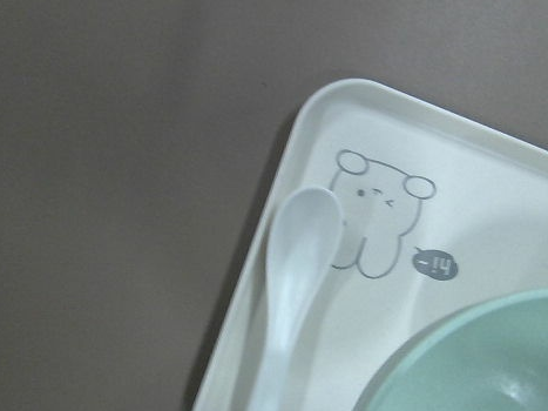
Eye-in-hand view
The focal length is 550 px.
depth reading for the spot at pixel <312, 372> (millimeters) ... 289
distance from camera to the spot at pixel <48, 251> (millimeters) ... 272
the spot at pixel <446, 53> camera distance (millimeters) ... 311
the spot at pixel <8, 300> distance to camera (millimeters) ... 268
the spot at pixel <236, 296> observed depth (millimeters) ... 272
